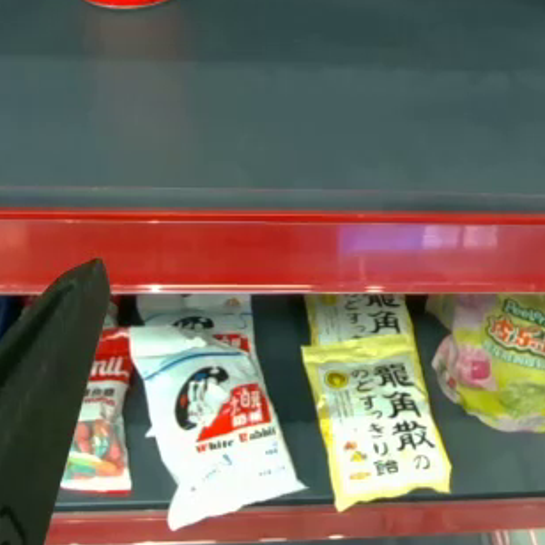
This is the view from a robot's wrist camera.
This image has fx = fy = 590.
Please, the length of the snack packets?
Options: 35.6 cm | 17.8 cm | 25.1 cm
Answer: 17.8 cm
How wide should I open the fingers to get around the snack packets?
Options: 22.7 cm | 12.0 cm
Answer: 12.0 cm
